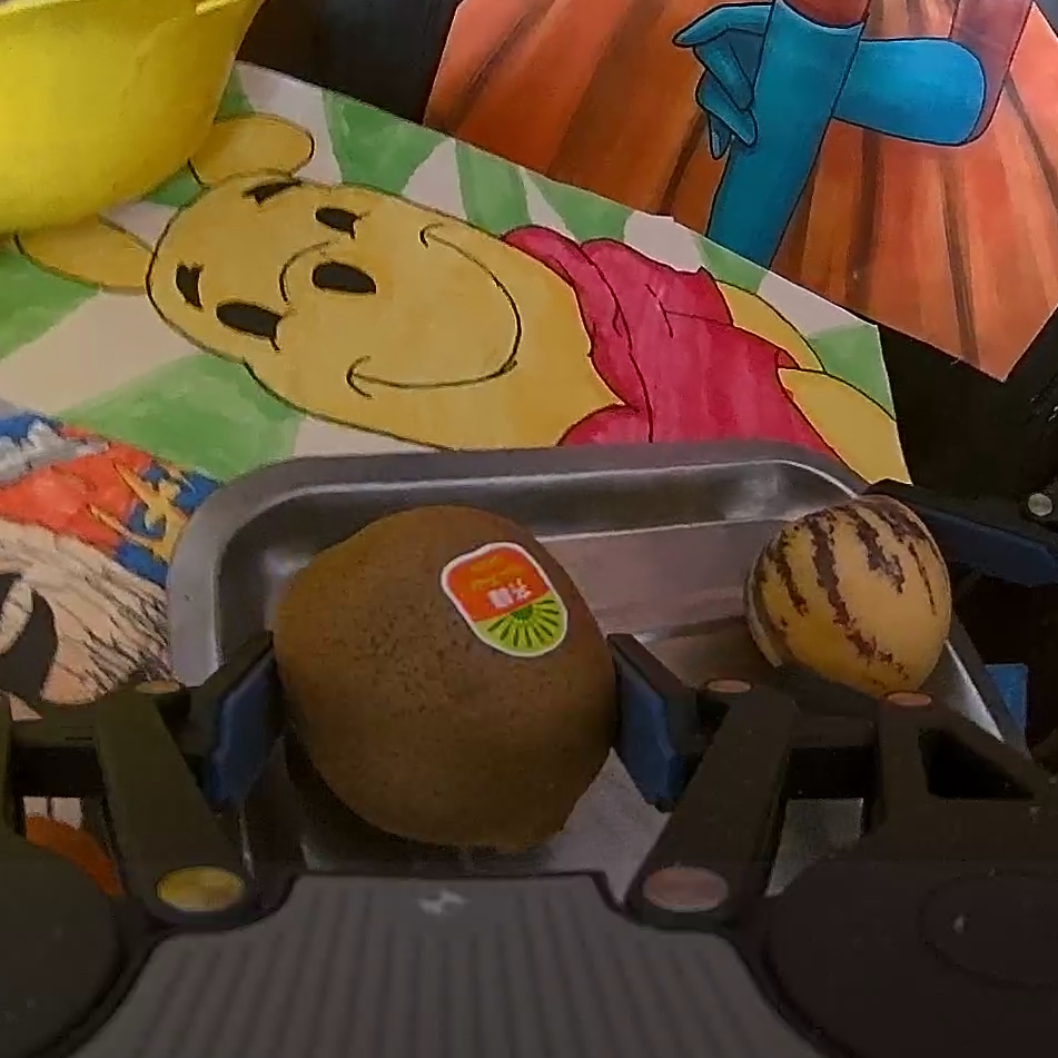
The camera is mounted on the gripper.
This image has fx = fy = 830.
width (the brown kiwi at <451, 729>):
50mm.
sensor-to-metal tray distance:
221mm.
